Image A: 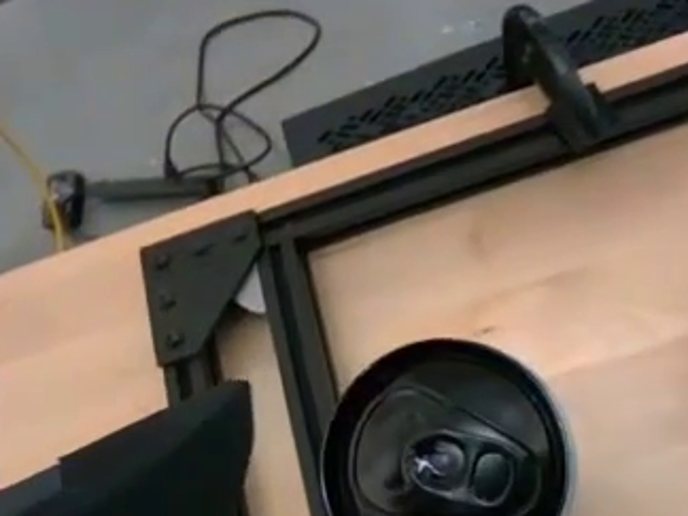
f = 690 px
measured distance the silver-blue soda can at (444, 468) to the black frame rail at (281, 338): 0.2 m.
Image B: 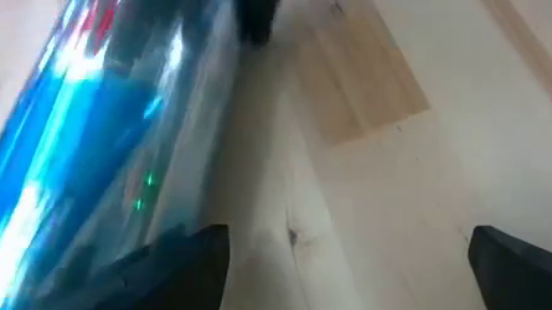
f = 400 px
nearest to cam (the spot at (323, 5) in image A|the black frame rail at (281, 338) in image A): The black frame rail at (281, 338) in image A.
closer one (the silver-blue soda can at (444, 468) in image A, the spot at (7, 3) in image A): The silver-blue soda can at (444, 468) in image A.
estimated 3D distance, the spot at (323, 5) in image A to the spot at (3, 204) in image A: 0.8 m.
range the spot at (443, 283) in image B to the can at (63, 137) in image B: 0.1 m.
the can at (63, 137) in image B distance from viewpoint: 0.1 m.
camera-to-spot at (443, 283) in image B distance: 0.1 m.
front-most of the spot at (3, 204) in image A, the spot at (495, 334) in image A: The spot at (495, 334) in image A.
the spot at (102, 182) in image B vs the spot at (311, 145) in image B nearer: The spot at (102, 182) in image B.
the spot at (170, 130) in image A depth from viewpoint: 1.5 m.
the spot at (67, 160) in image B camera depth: 0.1 m.
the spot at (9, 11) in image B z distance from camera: 0.2 m.
